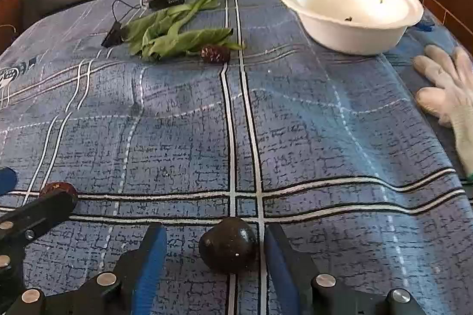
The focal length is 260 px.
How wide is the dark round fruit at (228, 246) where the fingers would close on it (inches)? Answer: 1.0 in
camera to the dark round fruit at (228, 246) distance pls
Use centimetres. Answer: 10.9 cm
